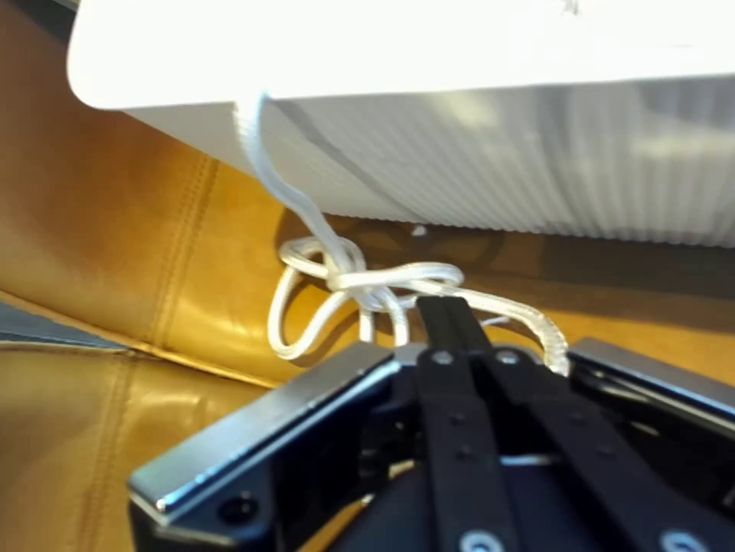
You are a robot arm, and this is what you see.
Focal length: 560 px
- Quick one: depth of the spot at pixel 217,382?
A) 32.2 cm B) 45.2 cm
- A) 32.2 cm
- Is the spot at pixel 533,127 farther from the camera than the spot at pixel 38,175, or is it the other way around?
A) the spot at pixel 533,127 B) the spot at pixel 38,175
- B) the spot at pixel 38,175
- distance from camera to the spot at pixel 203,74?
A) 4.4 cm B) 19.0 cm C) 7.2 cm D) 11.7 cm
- B) 19.0 cm
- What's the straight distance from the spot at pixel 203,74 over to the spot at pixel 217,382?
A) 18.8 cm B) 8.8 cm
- A) 18.8 cm
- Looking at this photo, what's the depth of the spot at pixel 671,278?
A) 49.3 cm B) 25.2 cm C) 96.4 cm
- B) 25.2 cm
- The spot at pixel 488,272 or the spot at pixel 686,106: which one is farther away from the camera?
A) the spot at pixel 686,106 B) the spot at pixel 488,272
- B) the spot at pixel 488,272
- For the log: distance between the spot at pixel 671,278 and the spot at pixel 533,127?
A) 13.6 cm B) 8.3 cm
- A) 13.6 cm
